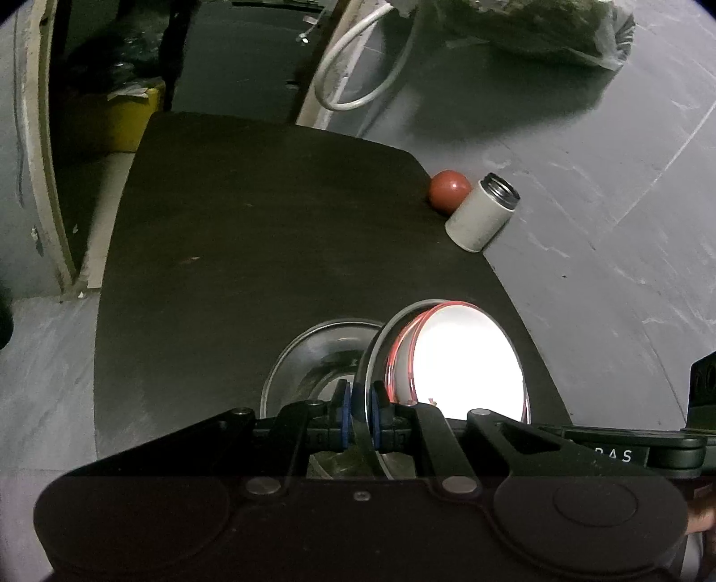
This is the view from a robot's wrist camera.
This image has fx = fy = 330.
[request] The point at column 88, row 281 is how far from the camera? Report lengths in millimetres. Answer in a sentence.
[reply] The distance from the camera to the point at column 88, row 281 is 881 millimetres.
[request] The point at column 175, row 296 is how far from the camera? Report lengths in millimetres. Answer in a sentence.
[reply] The distance from the camera to the point at column 175, row 296 is 237 millimetres.
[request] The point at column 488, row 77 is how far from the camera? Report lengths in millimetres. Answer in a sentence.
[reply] The distance from the camera to the point at column 488, row 77 is 433 millimetres.
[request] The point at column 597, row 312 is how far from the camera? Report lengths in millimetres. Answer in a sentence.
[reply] The distance from the camera to the point at column 597, row 312 is 337 millimetres.
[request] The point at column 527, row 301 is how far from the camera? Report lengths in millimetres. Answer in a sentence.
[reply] The distance from the camera to the point at column 527, row 301 is 427 millimetres.
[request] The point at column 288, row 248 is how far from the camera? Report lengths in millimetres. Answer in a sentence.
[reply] The distance from the camera to the point at column 288, row 248 is 320 millimetres.
